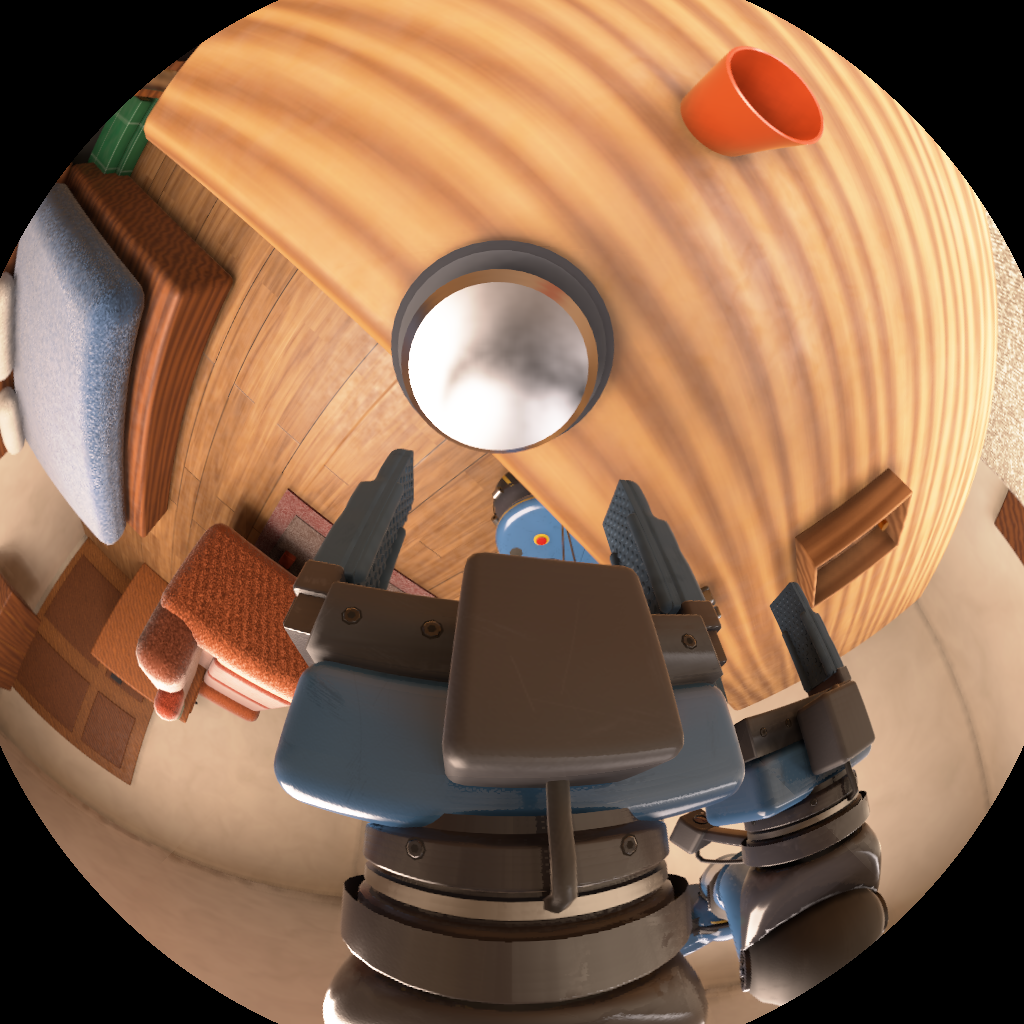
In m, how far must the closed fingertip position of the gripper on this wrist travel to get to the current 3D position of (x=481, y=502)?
1.141

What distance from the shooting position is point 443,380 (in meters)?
0.171

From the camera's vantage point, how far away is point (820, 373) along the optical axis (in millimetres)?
198

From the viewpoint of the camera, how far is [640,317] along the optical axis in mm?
195

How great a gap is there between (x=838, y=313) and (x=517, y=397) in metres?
0.303

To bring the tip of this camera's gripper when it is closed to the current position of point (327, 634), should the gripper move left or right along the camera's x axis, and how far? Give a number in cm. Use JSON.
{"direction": "left", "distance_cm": 3.9}

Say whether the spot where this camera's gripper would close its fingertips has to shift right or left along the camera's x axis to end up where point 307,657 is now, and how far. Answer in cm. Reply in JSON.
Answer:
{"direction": "left", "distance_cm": 5.8}

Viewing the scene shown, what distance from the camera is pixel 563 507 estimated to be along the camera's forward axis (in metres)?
0.304

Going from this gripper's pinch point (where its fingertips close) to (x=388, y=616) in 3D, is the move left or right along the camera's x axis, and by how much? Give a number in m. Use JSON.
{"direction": "left", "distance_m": 0.027}

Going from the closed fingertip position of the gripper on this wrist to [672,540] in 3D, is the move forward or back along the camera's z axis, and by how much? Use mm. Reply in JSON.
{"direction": "back", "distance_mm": 38}

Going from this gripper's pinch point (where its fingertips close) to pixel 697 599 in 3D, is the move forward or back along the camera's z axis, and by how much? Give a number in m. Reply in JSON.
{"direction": "back", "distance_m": 0.061}

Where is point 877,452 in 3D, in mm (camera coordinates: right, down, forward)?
(452, -74, 238)

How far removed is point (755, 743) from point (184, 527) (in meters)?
2.558

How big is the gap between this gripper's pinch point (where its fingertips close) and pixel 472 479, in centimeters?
108.2

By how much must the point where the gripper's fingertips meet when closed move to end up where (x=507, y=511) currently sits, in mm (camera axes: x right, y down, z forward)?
(-15, 9, 841)

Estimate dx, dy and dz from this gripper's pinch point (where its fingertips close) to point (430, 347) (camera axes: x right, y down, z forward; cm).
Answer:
(-4.4, -7.4, 0.1)

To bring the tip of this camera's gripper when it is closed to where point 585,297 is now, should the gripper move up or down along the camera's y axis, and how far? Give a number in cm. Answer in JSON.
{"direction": "up", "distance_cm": 11.9}

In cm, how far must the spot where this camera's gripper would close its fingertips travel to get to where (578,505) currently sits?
15.4

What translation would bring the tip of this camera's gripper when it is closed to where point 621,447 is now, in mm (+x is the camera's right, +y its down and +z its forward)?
(87, -41, 104)

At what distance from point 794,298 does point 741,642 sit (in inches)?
22.63
